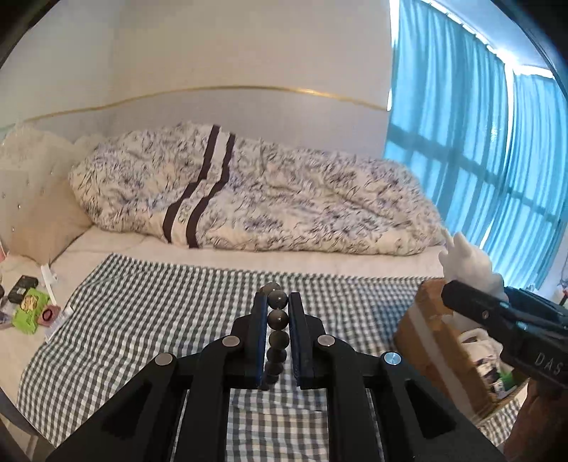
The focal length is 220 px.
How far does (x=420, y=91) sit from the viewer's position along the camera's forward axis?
102.5 centimetres

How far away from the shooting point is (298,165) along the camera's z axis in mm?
908

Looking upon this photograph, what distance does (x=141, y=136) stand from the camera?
0.78m

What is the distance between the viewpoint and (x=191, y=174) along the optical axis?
818 millimetres

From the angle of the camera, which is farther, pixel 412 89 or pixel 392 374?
pixel 412 89

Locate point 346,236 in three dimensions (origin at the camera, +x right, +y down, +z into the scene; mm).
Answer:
(214, -22, 639)

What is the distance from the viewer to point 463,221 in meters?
1.57

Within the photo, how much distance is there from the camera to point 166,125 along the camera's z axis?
1.15 m

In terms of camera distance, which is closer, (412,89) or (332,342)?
(332,342)

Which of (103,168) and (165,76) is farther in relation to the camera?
(165,76)

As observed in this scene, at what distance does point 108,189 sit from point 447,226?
2521mm

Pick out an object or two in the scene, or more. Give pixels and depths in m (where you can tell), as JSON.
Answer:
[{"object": "rumpled patterned duvet", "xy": [256, 199], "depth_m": 0.814}, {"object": "cardboard box", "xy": [437, 331], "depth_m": 0.247}, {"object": "green packet", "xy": [30, 309]}, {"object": "grey-checked cloth", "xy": [149, 313], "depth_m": 0.400}]

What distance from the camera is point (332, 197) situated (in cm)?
84.3

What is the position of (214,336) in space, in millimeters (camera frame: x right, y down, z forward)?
(-114, 174, 374)

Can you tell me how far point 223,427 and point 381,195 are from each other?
2.935 ft

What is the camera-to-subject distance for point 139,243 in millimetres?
633

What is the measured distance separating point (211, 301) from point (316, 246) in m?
0.34

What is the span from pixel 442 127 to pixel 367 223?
1.35 meters
